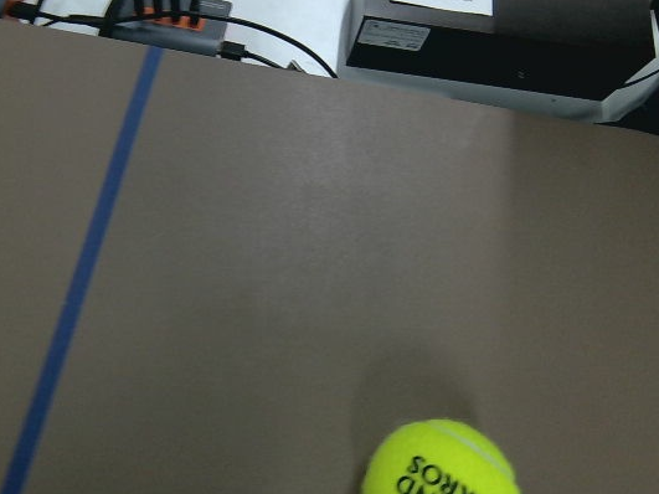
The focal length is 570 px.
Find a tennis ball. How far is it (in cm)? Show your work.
Pixel: (433, 462)
Edge pixels: (370, 462), (508, 462)
Apparent size = 508 - 370 = 138 px
True size ≈ 6.0 cm
Depth = focal length × true size / apparent size = 570 × 6.0 / 138 = 24.8 cm
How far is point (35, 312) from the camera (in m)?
0.306
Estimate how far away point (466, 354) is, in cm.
31.4
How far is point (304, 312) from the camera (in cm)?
31.7
